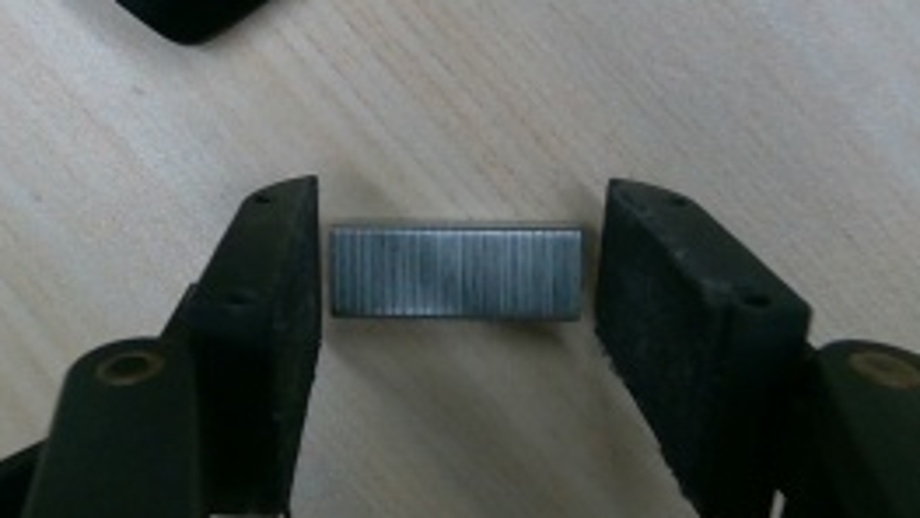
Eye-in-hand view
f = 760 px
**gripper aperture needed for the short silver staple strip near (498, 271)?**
0.4 inches

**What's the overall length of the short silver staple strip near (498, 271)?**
1.2 inches

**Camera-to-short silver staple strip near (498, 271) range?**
3.6 inches

